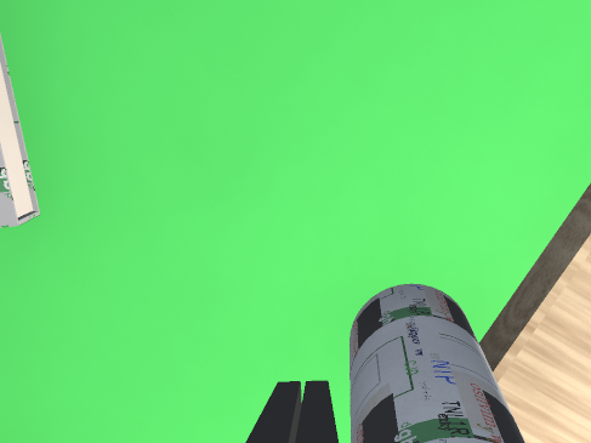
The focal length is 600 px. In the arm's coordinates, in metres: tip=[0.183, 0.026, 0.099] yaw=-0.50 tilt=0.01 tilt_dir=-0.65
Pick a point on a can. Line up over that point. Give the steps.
Can: at (424, 382)
Going straight down, the gripper lands at: (325, 222)
Gap right in the picture ~ 0.031 m
Gap up in the picture ~ -0.027 m
Picture right, in the arm's axes = (cos(yaw), sin(yaw)) = (cos(-0.50), sin(-0.50)) = (0.878, -0.479)
Picture up, in the arm's axes = (-sin(yaw), cos(yaw)) = (0.479, 0.878)
Move = gap right * picture right + gap up * picture up = 0.031 * (0.878, -0.479) + (-0.027) * (0.479, 0.878) = (0.014, -0.039) m
New position = tip + move = (0.183, 0.026) + (0.014, -0.039) = (0.197, -0.013) m
Length of the move = sqrt(0.014**2 + (-0.039)**2) = 0.041 m
Already lined up (within 0.02 m)? 0.041 >= 0.02, so no
